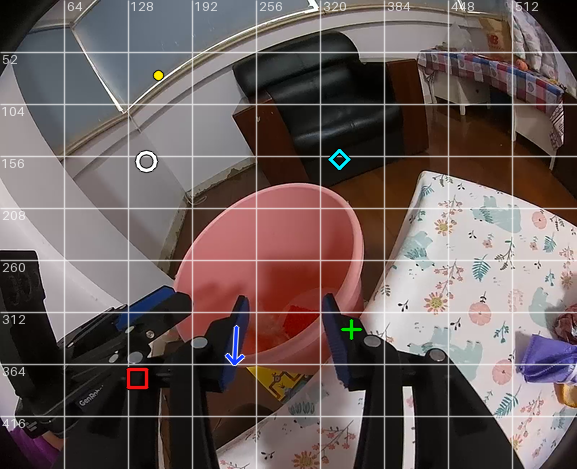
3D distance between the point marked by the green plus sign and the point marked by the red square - 3 in
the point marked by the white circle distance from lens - 52 in
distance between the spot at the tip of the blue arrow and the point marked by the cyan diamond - 41 in
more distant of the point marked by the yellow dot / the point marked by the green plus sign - the point marked by the yellow dot
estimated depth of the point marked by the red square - 2 in
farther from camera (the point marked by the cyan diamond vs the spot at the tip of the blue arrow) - the point marked by the cyan diamond
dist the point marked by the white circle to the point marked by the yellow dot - 26 in
